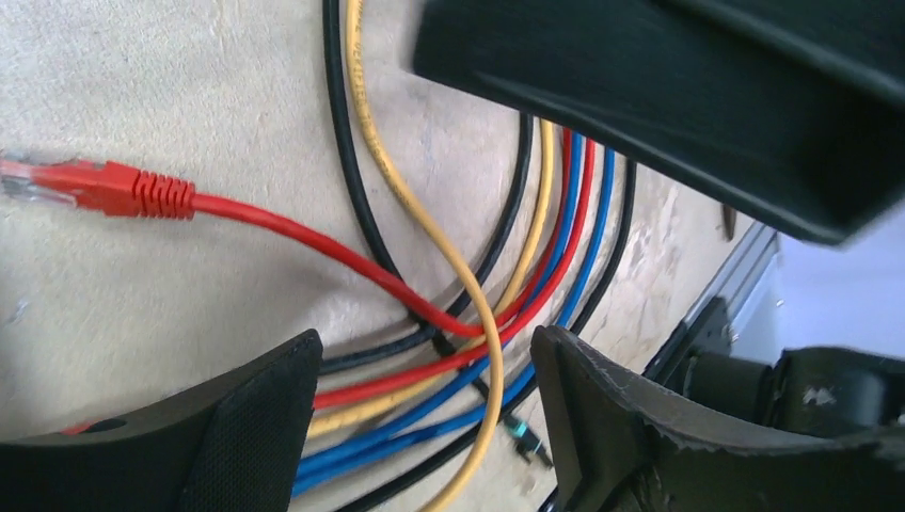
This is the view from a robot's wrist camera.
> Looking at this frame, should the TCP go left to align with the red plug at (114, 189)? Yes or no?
yes
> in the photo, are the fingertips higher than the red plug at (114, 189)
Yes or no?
no
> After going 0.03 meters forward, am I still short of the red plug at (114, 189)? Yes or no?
no
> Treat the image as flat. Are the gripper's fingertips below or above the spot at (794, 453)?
above
